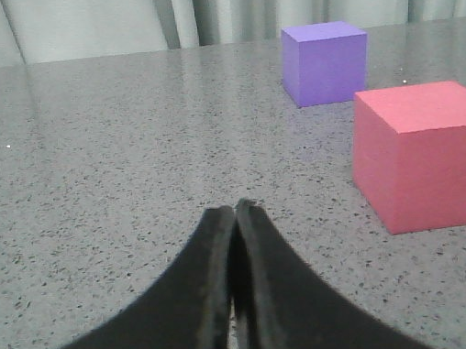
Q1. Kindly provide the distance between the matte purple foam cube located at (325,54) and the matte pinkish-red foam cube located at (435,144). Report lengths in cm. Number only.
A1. 18.4

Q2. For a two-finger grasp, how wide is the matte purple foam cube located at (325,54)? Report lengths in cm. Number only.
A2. 7.9

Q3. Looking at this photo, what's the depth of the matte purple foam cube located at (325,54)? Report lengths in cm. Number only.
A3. 38.3

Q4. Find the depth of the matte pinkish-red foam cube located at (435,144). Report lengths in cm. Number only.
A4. 21.5

